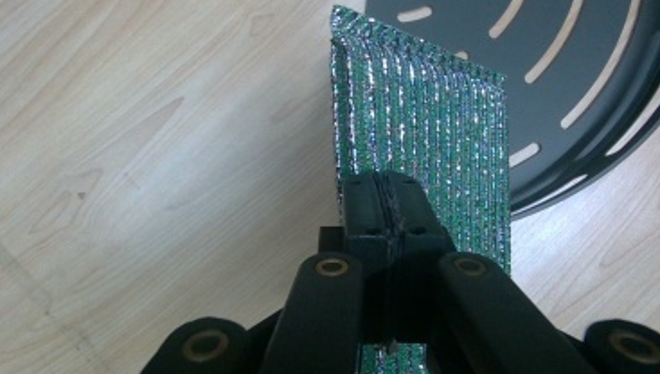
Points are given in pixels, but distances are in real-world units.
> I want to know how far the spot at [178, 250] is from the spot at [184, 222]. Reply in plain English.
A string stretched from the spot at [178, 250] to the spot at [184, 222] would measure 1.9 cm.
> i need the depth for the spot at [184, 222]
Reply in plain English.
The spot at [184, 222] sits 26.2 cm from the camera.
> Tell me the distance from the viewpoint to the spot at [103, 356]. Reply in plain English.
The depth of the spot at [103, 356] is 25.6 cm.
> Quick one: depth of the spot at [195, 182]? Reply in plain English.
Measured from the camera, the spot at [195, 182] is 26.4 cm away.
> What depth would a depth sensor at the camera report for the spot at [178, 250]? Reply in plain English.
The spot at [178, 250] has a depth from the camera of 26.1 cm.
